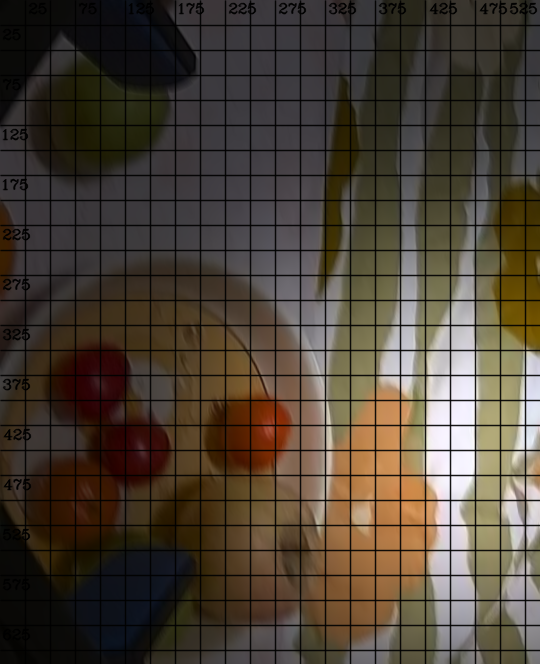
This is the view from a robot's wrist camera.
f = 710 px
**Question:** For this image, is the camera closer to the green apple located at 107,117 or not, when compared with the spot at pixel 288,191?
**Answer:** yes

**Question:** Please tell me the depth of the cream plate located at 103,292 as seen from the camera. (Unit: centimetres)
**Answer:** 30.7 centimeters

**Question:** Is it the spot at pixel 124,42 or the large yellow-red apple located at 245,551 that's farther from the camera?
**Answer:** the large yellow-red apple located at 245,551

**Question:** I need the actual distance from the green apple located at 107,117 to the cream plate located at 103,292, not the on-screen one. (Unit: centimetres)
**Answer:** 7.6 centimeters

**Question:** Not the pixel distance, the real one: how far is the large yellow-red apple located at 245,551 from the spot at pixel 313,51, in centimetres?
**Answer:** 30.1 centimeters

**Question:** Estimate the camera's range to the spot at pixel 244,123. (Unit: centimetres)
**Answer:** 38.6 centimeters

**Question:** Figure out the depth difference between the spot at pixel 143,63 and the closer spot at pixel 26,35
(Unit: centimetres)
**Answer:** 5.1 centimeters

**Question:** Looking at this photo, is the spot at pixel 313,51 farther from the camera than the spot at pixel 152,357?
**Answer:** yes

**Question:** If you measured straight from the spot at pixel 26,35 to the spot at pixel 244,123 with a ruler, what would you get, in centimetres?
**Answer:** 33.1 centimeters

